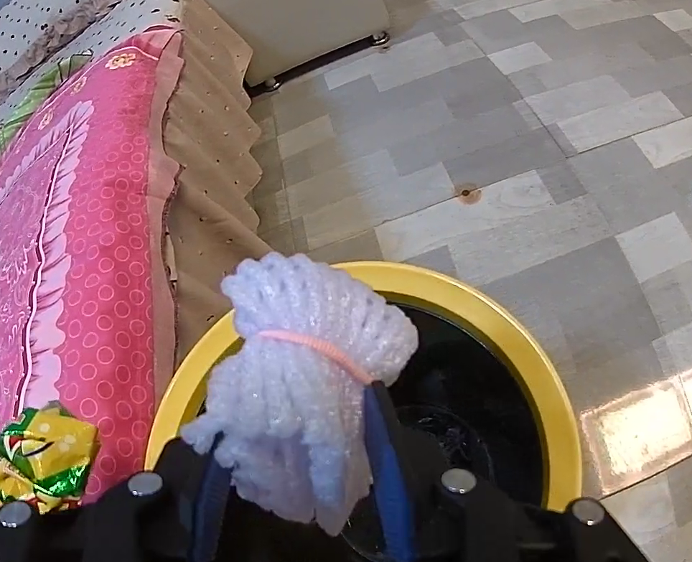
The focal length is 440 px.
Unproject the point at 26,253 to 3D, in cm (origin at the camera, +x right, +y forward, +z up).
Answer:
(-34.0, 38.2, 3.3)

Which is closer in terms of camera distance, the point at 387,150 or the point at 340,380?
the point at 340,380

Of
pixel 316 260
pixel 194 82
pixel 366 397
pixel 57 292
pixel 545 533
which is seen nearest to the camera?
pixel 545 533

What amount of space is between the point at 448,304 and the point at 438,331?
0.027m

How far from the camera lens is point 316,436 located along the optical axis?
0.101 metres

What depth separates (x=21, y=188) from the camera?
0.489 meters

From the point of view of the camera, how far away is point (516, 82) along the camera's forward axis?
93.1 centimetres

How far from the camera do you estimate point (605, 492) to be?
521 millimetres

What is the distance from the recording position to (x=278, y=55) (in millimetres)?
1140

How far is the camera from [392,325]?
13.2cm

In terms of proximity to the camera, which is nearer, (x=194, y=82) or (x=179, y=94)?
(x=179, y=94)

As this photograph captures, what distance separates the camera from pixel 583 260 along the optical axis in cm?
69.5

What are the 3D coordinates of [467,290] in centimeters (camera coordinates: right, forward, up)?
(7.2, 25.3, -0.5)

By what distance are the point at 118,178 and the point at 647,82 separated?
3.654 ft

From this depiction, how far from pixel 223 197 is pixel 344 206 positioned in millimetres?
330

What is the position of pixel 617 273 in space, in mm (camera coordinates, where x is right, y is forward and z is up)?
(473, 661, 15)

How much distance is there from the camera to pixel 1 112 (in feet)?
3.632

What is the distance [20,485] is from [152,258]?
0.302 metres

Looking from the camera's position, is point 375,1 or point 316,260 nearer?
point 316,260

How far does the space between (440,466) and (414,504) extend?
0.54 inches

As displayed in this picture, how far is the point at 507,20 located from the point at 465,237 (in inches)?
29.78

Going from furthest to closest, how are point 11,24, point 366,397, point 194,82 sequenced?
point 11,24 → point 194,82 → point 366,397

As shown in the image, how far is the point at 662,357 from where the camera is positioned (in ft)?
1.878
